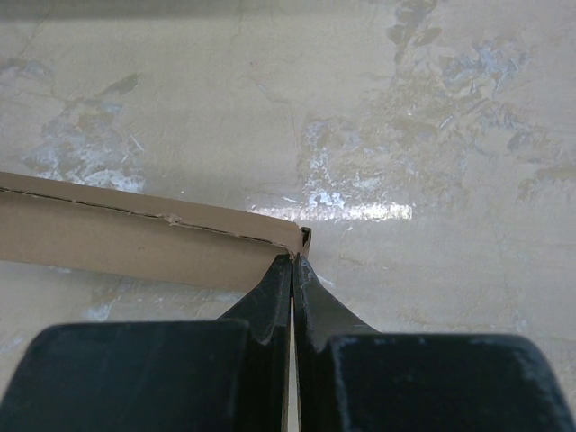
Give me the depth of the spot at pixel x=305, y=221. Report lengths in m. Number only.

0.288

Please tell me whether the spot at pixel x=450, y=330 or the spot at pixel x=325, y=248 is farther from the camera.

spot at pixel x=325, y=248

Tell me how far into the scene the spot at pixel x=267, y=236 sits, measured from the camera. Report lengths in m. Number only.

0.149

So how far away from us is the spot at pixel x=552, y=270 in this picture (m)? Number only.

0.289

